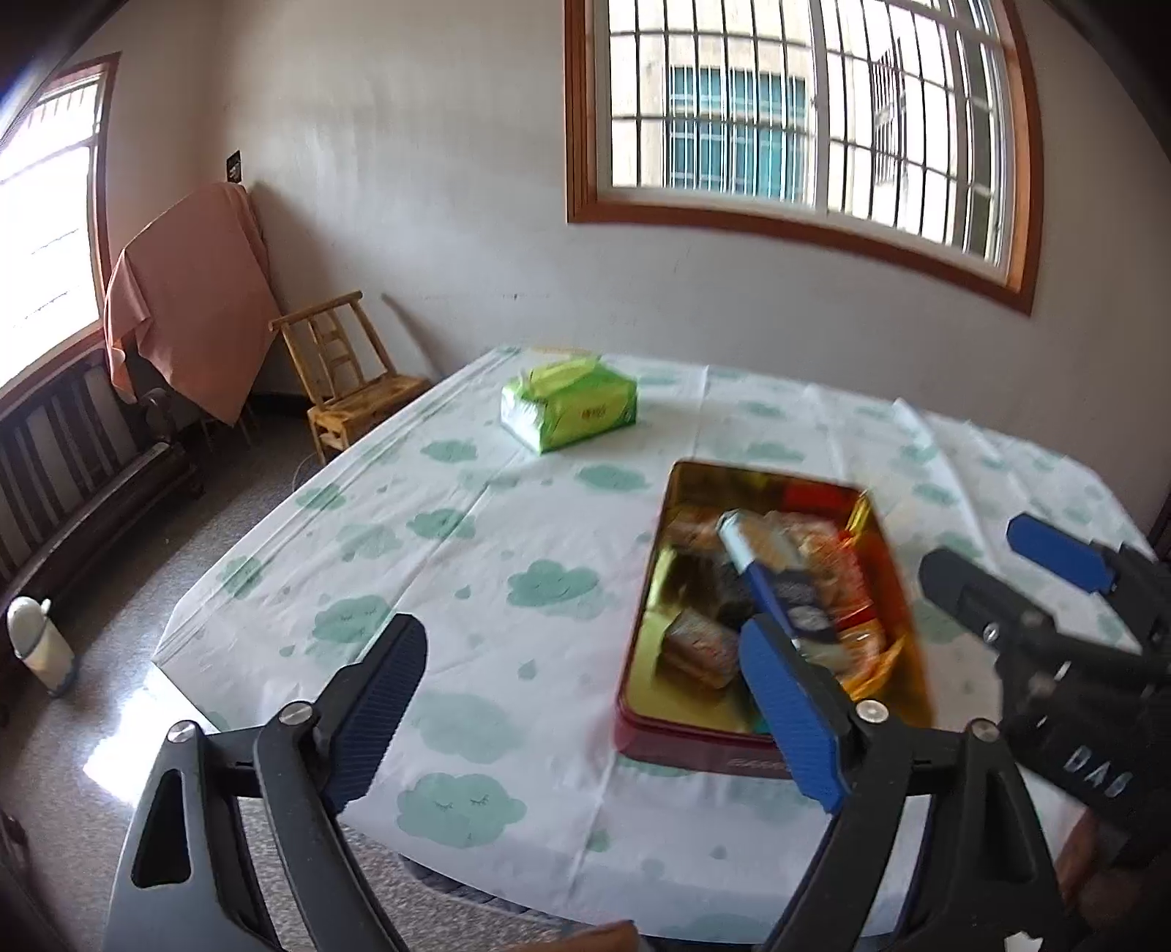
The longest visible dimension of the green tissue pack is 15.9 cm.
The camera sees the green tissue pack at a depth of 47.4 cm.
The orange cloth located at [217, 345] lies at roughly 142.2 cm from the camera.
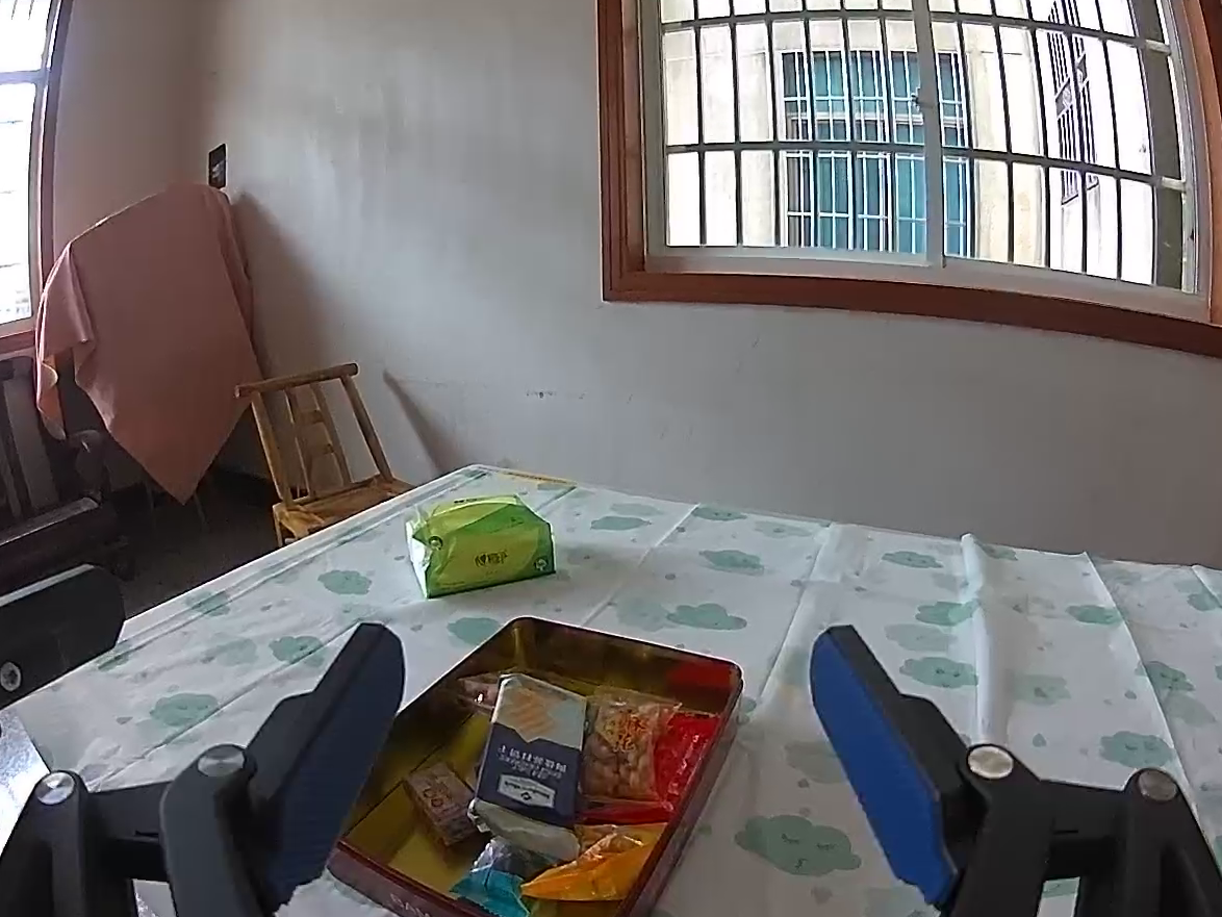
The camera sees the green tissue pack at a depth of 60.5 cm.
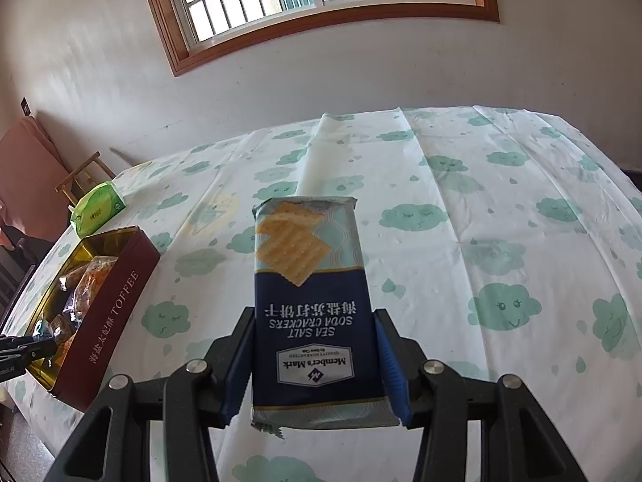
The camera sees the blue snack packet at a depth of 10.0 cm.
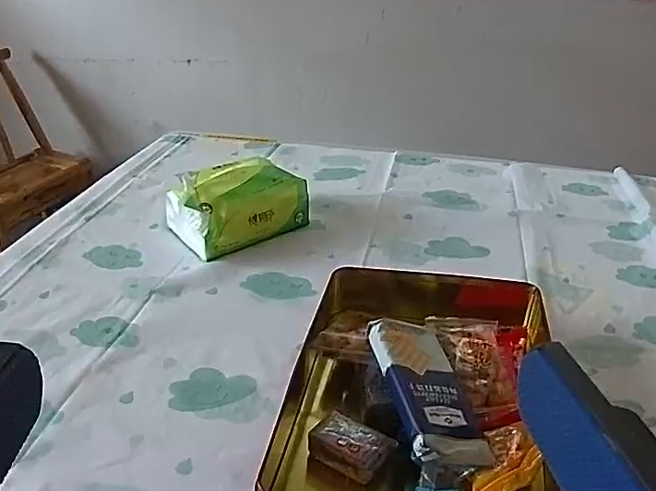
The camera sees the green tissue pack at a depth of 58.4 cm.
